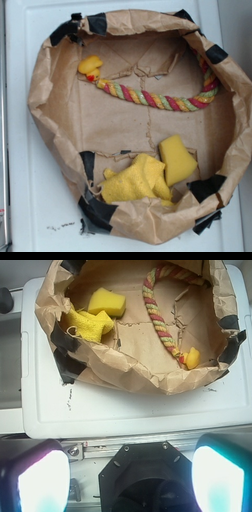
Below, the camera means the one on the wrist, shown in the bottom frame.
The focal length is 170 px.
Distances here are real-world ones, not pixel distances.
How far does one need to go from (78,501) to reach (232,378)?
0.33 meters

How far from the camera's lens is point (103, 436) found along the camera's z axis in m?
0.29

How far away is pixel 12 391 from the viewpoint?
0.31m

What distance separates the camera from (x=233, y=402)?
28.3 cm

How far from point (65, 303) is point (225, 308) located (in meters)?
0.19

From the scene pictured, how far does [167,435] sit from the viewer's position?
0.928ft

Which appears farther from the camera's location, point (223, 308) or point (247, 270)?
point (247, 270)

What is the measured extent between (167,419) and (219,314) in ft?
0.56

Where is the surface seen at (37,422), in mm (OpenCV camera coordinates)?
(-153, 64, 292)

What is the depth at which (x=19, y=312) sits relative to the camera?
31.9 cm

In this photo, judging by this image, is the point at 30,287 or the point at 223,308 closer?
the point at 223,308

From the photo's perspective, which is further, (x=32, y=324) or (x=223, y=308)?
(x=32, y=324)

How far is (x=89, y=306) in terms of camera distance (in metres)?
0.28

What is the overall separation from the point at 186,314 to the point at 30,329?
0.918ft

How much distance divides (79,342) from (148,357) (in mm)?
147

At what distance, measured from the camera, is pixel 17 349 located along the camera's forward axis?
12.50 inches

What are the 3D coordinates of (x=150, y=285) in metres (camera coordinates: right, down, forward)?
(0.041, -0.170, 0.288)

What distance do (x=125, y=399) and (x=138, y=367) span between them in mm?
127

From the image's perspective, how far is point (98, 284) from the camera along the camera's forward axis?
0.30 metres

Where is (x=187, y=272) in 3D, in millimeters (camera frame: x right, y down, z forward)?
(103, -189, 279)

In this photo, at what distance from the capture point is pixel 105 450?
11.22 inches
